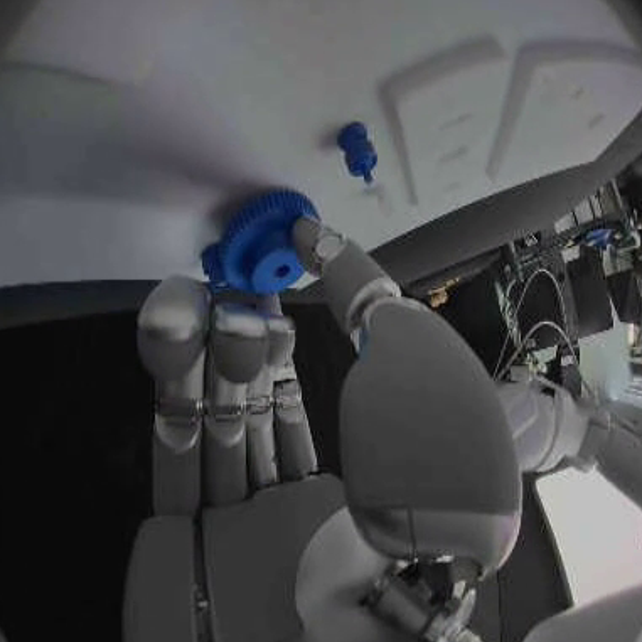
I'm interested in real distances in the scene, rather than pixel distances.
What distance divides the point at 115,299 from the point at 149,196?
0.368 feet

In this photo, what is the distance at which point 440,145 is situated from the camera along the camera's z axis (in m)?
0.100

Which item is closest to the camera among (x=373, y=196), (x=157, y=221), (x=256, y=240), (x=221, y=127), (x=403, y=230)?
(x=221, y=127)

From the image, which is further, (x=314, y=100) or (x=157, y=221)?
(x=157, y=221)

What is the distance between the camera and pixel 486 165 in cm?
12.6

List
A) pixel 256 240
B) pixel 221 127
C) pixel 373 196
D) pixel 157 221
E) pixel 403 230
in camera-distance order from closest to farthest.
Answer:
pixel 221 127
pixel 157 221
pixel 256 240
pixel 373 196
pixel 403 230

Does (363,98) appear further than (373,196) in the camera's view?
No

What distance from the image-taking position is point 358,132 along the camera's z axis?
0.085 meters

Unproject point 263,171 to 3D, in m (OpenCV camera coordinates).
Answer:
(-0.026, -0.056, 0.095)

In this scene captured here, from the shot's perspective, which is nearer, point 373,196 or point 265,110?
point 265,110

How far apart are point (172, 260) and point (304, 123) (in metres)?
0.102

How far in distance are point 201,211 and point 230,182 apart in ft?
0.069

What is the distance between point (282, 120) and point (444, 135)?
0.080 m

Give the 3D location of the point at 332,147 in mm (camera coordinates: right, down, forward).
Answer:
(6, -65, 96)

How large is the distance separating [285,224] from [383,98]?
6.9 cm

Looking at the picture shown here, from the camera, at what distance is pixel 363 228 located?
0.189 m

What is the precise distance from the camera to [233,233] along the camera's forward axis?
0.111 meters

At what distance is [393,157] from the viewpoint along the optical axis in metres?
0.113

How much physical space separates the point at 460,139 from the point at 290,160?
0.091 m

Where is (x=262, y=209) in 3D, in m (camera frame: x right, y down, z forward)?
(-0.029, -0.045, 0.107)

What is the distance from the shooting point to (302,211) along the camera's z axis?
11.6 cm

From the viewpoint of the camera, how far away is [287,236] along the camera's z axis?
0.391 feet

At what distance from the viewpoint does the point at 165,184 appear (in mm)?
75
